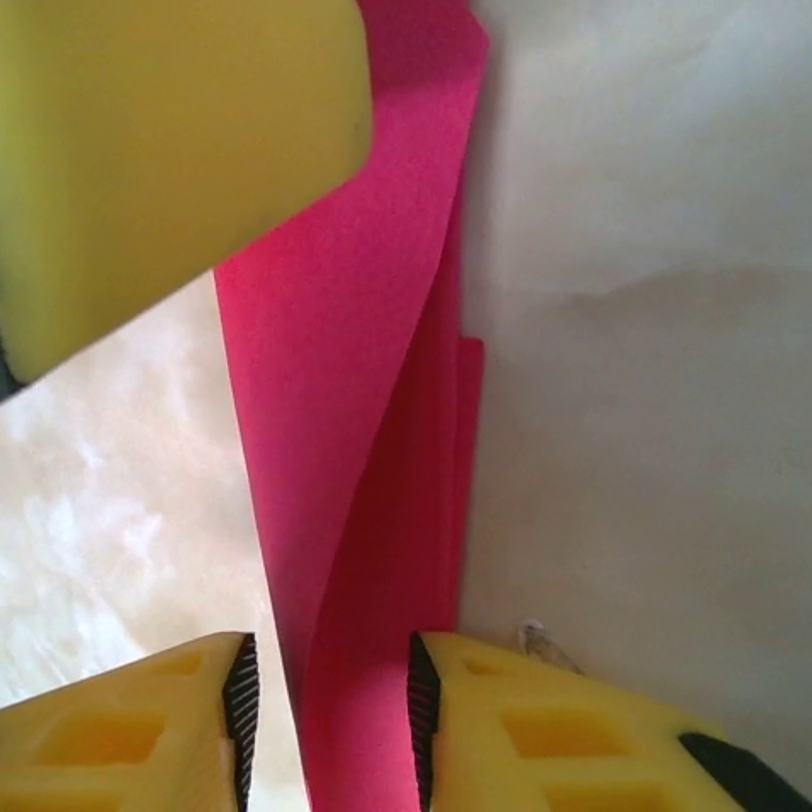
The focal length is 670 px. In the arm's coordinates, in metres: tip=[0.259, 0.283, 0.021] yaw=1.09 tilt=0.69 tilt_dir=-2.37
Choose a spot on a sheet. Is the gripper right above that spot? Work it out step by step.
Sheet: at (364, 388)
Spot straight below the gripper: (354, 647)
Error right in the image ≈ 0.000 m
Error up in the image ≈ 0.038 m
Image right, in the arm's axes = (cos(yaw), sin(yaw)) = (cos(1.09), sin(1.09)) = (0.462, 0.887)
Image up, in the arm's axes = (-sin(yaw), cos(yaw)) = (-0.887, 0.462)
Move = error right * image right + error up * image up = 0.000 * (0.462, 0.887) + 0.038 * (-0.887, 0.462) = (-0.034, 0.018) m
New position = tip + move = (0.259, 0.283) + (-0.034, 0.018) = (0.225, 0.301) m
Distance to move = sqrt((-0.034)^2 + 0.018^2) = 0.038 m
Lined up (within 0.02 m)? 0.038 >= 0.02, so no
